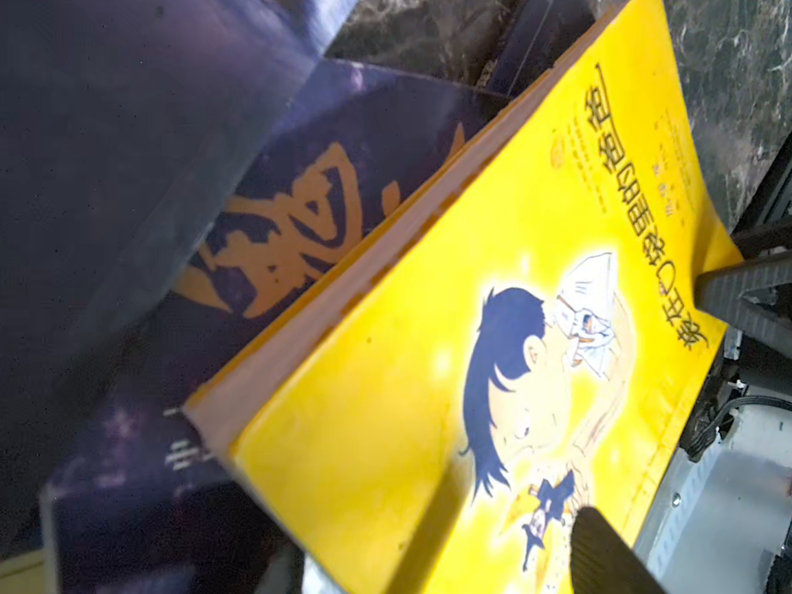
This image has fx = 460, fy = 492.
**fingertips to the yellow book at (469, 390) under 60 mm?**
Yes.

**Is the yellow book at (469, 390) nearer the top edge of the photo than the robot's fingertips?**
Yes.

